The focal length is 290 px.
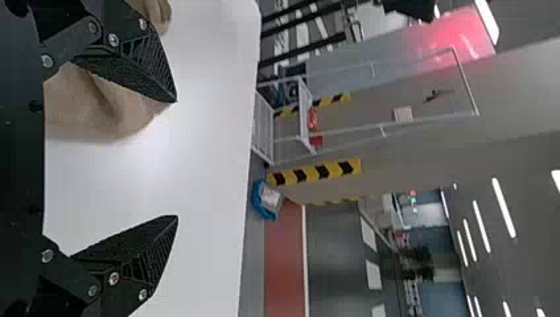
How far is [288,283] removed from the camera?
250.7 centimetres

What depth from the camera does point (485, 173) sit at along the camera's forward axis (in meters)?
2.292

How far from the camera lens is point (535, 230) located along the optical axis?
416.1 cm

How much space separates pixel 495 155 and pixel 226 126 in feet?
7.025

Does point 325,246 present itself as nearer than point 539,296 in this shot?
Yes

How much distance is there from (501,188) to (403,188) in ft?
13.185

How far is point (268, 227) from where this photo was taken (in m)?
2.346

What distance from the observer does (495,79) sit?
1.966 meters

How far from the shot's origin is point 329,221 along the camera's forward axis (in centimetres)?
412.2

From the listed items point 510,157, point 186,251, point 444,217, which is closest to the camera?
point 186,251

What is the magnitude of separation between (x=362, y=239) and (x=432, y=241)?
8.693 m

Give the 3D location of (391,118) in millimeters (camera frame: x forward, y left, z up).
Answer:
(2187, -820, 299)

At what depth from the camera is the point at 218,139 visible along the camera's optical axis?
1.677ft

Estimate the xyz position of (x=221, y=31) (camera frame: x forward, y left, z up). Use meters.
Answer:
(0.598, 0.132, 0.265)

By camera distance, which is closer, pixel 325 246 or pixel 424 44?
pixel 424 44

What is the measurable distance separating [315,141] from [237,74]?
5.338ft

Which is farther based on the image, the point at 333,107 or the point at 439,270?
the point at 439,270

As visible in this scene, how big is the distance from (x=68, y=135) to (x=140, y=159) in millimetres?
86

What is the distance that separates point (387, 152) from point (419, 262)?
1313.4cm

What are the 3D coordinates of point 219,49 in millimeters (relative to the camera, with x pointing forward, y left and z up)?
(579, 131, 218)

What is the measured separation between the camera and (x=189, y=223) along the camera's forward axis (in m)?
0.403

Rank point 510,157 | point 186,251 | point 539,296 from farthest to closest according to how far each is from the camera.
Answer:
point 539,296
point 510,157
point 186,251

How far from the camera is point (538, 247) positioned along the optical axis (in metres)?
4.163
